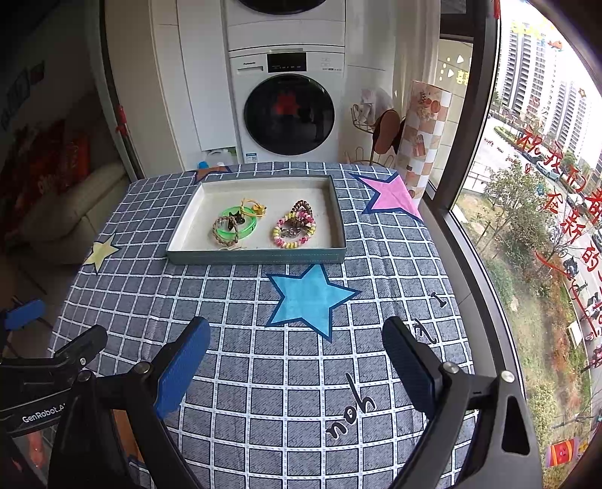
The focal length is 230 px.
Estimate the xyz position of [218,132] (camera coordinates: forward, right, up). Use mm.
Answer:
(1208, -467, 755)

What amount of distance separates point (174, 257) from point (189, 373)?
315 mm

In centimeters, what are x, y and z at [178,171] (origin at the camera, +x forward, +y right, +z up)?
(106.8, -62.5, 45.8)

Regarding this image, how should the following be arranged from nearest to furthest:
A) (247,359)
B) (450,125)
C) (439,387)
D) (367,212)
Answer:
1. (439,387)
2. (247,359)
3. (367,212)
4. (450,125)

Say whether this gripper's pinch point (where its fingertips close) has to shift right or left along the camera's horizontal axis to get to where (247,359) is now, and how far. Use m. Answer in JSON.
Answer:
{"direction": "left", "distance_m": 0.061}

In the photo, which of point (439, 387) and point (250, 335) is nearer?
point (439, 387)

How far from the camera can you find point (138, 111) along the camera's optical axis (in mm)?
747

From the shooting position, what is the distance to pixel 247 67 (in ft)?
2.913

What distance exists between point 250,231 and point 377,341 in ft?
0.902

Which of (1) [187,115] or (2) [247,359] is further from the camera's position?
(1) [187,115]

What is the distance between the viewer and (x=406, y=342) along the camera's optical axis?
8.5 cm

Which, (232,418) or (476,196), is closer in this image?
(232,418)

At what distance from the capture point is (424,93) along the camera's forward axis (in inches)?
23.55

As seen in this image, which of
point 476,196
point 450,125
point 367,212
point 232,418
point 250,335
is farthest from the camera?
point 476,196

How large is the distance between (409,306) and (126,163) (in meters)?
1.434

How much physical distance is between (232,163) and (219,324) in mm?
1313

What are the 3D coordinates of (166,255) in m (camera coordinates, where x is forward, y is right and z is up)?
(0.385, -0.239, 0.002)

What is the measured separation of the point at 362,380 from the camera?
0.815 feet

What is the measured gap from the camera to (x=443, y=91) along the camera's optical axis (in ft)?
1.827

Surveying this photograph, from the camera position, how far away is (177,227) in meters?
0.384

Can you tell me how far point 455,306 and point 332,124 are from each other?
117.0cm

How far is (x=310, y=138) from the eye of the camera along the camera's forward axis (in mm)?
1206

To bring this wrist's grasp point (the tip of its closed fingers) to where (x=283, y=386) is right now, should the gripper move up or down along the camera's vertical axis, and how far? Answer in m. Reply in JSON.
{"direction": "down", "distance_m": 0.119}

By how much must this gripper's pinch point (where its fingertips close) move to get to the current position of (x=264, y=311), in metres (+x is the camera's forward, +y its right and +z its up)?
(0.187, -0.043, -0.040)

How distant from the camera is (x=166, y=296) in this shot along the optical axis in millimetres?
330

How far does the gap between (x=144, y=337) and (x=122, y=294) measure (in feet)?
0.369

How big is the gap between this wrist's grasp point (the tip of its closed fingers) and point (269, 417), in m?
0.182
